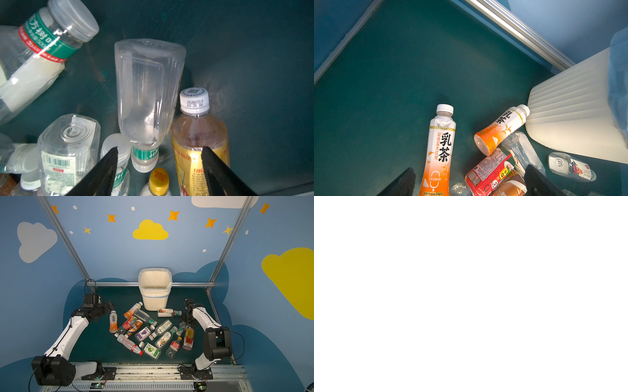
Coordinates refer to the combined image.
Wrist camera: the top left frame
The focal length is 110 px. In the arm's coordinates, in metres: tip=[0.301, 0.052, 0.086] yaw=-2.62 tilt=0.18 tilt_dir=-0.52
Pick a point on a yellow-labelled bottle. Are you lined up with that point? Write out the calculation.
Yellow-labelled bottle: at (198, 135)
Spot straight below the gripper: (161, 109)
Gap right in the picture ~ 0.041 m
Gap up in the picture ~ -0.001 m
Picture right, in the arm's axes = (cos(yaw), sin(yaw)) = (cos(-2.62), sin(-2.62)) = (-0.867, -0.498)
Picture up, in the arm's axes = (-sin(yaw), cos(yaw)) = (0.498, -0.867)
Move = gap right * picture right + gap up * picture up = 0.041 * (-0.867, -0.498) + (-0.001) * (0.498, -0.867) = (-0.036, -0.020) m
New position = tip + move = (0.301, 0.052) + (-0.036, -0.020) = (0.265, 0.032) m
Length of the move = sqrt((-0.036)**2 + (-0.020)**2) = 0.041 m
Lined up (within 0.02 m)? 0.041 >= 0.02, so no
